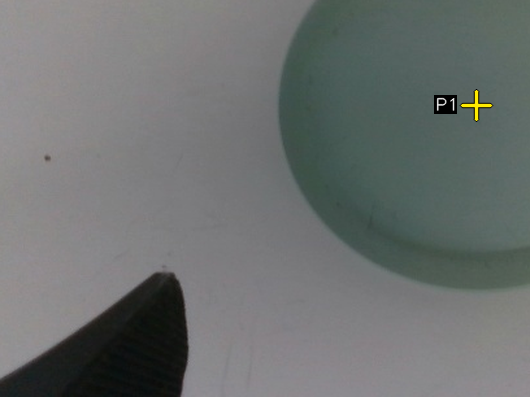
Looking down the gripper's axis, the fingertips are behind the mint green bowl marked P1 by 19.0 cm.
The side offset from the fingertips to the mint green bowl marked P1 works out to 6.7 cm right.
